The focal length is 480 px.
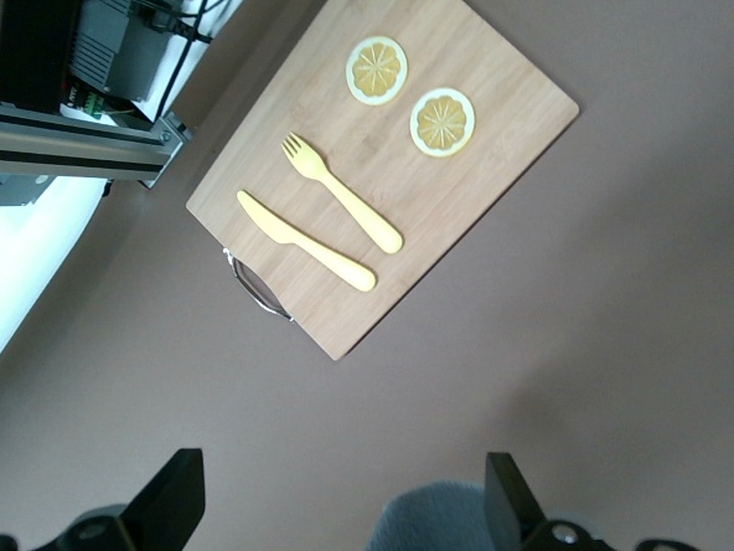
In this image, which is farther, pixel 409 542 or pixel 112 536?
pixel 409 542

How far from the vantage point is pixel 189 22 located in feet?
1.682

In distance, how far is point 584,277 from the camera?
429 mm

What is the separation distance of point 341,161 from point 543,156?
18.8cm

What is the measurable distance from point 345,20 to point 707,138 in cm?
33.2

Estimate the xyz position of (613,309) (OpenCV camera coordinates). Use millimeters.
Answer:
(223, 31, 426)

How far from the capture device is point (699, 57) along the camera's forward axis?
38.0 centimetres

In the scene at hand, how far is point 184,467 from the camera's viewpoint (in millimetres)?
135

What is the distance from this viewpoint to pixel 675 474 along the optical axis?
0.429m

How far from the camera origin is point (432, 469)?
0.502 meters

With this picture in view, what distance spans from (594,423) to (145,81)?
23.12 inches

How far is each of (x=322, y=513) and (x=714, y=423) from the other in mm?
413

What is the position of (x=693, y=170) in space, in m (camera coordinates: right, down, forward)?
(0.273, -0.088, 0.392)

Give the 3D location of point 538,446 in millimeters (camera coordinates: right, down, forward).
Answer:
(170, 169, 464)

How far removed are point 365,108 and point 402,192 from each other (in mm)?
87

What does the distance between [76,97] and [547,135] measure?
0.524 meters

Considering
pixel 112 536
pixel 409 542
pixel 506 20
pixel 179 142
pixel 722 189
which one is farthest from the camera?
pixel 179 142

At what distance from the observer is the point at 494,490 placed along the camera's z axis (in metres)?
0.135

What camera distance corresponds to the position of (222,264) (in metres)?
0.543

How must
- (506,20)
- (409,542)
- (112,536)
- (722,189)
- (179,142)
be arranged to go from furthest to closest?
(179,142), (506,20), (722,189), (409,542), (112,536)

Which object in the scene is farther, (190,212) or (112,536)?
(190,212)

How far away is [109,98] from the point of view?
1.829 ft

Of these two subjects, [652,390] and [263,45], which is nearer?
[652,390]
